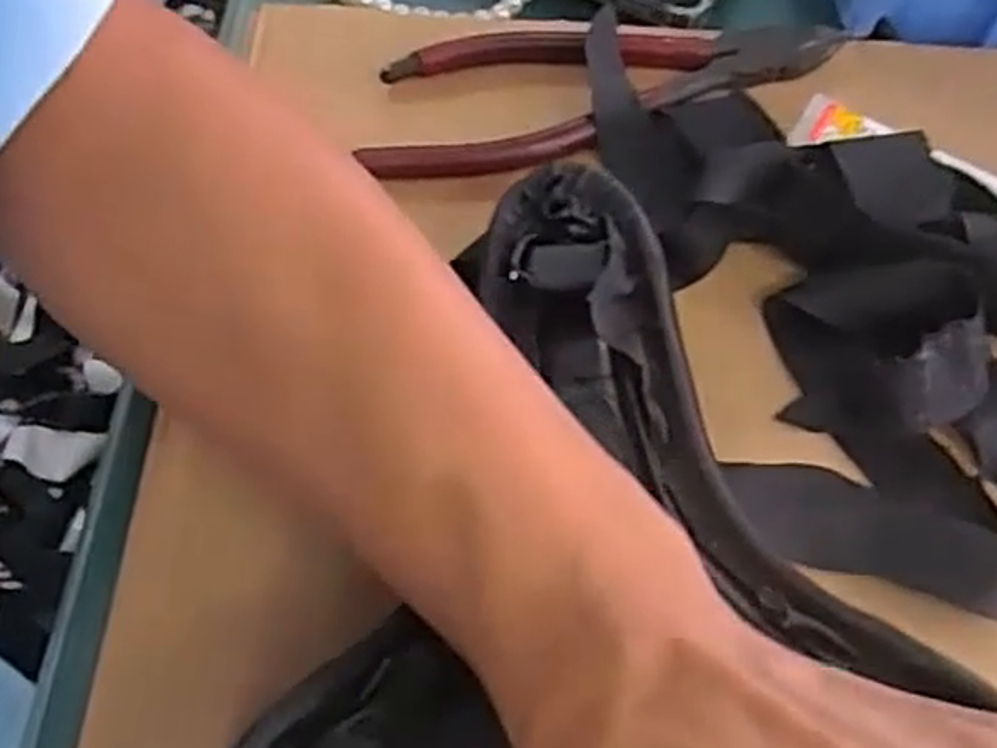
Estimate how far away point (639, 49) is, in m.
0.35
